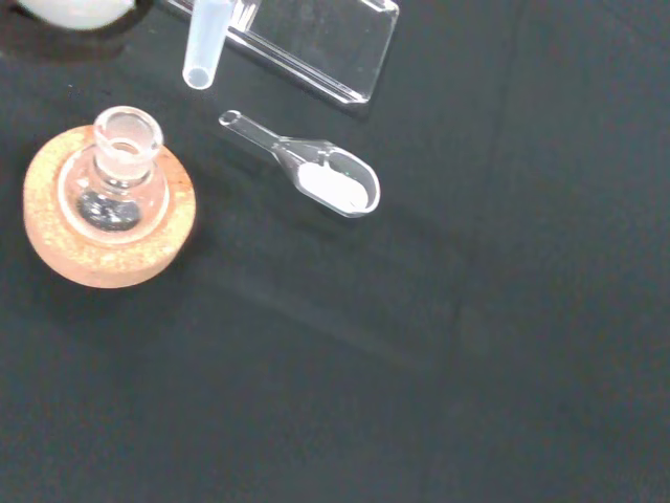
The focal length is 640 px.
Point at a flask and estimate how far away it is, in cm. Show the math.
Position in the image: (112, 208)
Edge pixels: (59, 175), (164, 175)
Span in pixels = 164 − 59 = 105 px
Physical span ≈ 4.8 cm
Depth = focal length × physical span ÷ span in pixels = 640 × 4.8 ÷ 105 = 29.3 cm
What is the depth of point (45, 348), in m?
0.308
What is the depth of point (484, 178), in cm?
46.8
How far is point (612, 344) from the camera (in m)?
0.470
